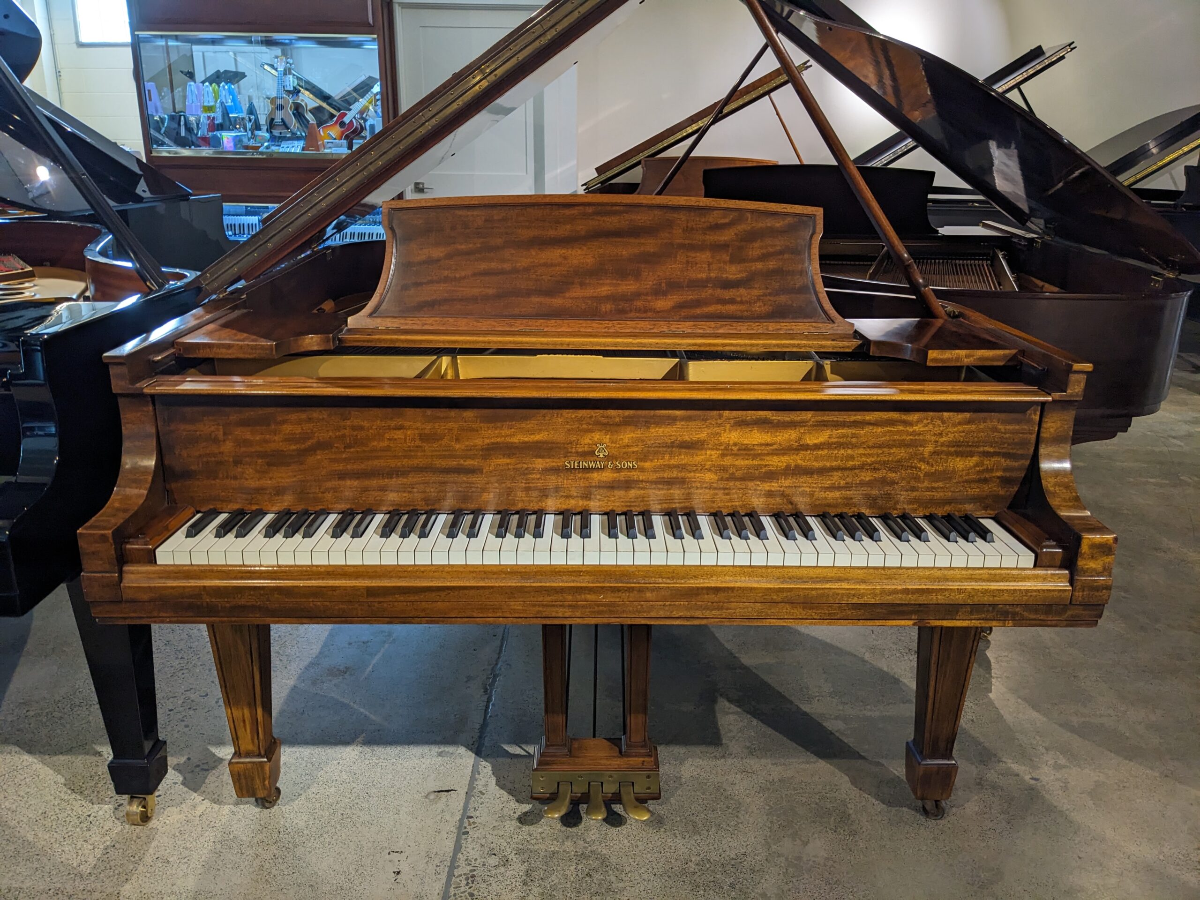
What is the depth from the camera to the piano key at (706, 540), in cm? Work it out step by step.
Edge pixels: (704, 516), (709, 565)
Actual span parallel to the image plane: about 7.3 cm
Span in the image = sqrt((709 - 704)^2 + (565 - 516)^2) = 49 px
Focal length: about 930 px
Depth = focal length * actual span / span in the image = 930 * 7.3 / 49 = 138.6 cm
